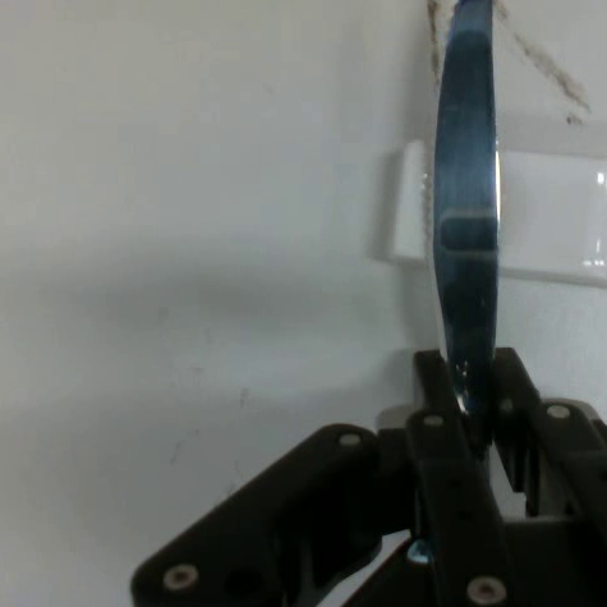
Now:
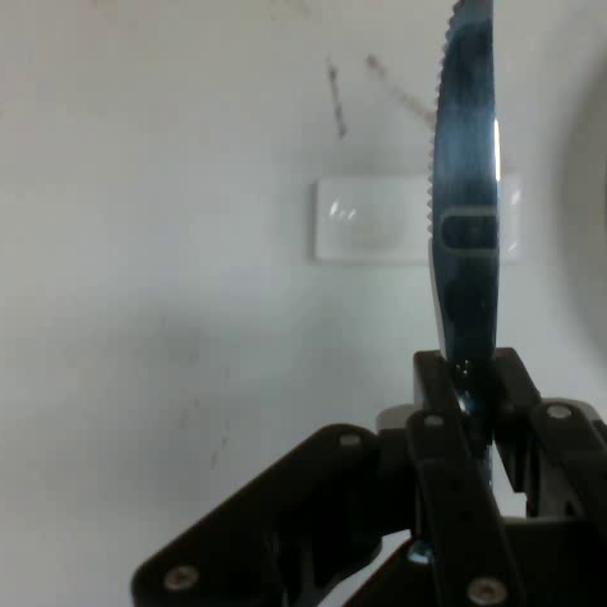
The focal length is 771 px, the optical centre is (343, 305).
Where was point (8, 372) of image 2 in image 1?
out of view
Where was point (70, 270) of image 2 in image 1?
[44, 223]
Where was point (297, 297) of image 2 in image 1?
[356, 294]
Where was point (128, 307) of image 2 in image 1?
[119, 283]
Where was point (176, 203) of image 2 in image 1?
[202, 148]
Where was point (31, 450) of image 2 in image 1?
out of view
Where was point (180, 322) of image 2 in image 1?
[190, 312]
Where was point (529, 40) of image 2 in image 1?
out of view
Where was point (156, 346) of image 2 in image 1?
[152, 341]
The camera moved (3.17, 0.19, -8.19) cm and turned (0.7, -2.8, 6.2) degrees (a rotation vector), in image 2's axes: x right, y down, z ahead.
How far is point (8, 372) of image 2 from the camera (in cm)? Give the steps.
In image 1: out of view, so can't triangulate
Depth by eye ≈ 31.6 cm
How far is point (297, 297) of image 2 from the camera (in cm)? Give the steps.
In image 1: (356, 294)
Lens distortion: small
With the camera's turn undone = (356, 294) rotated by (-0.7, 2.8, -6.2) degrees = (393, 300)
Shift in x = 393 - 297 = 96 px
Pixels from centre = 393 - 343 = 50 px
Depth = (focal length * move right - pixels from centre * move ahead) / shift = (771 * 3.17 - 50 * (-8.19)) / 96 = (2444.07 - (-409.5)) / 96 = 2853.57 / 96 = 29.7 cm
